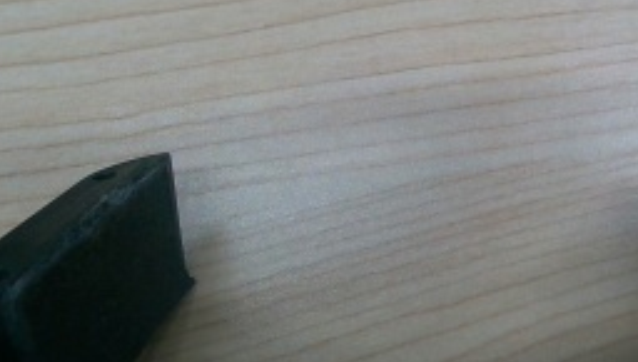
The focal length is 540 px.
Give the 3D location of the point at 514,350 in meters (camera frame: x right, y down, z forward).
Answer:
(0.033, 0.029, 0.090)

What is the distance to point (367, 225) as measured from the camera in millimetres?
101

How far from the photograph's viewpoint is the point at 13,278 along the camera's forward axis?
6.0 centimetres

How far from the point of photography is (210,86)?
0.381ft

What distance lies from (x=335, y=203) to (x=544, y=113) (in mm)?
47

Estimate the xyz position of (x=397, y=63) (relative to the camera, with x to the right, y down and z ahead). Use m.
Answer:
(0.017, -0.025, 0.114)

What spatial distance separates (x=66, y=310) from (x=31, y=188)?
0.05 meters

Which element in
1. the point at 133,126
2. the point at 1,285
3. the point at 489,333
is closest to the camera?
the point at 1,285

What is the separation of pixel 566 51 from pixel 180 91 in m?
0.08

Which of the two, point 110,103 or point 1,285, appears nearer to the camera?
point 1,285

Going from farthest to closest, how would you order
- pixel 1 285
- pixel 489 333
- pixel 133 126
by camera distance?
pixel 133 126 > pixel 489 333 > pixel 1 285

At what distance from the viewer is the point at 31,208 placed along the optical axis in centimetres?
10.9

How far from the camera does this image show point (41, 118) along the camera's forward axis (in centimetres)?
11.7

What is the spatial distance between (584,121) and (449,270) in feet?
0.14

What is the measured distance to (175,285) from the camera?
9.5 centimetres

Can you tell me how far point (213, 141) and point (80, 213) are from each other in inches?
1.69

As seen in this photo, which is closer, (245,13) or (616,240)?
(616,240)

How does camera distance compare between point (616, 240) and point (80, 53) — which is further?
point (80, 53)

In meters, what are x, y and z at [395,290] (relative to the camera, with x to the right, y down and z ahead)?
(0.014, 0.019, 0.096)

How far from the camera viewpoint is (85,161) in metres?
0.11

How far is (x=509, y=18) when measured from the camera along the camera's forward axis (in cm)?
11.6

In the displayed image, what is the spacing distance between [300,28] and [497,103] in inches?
1.81

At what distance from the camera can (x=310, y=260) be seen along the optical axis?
100 millimetres
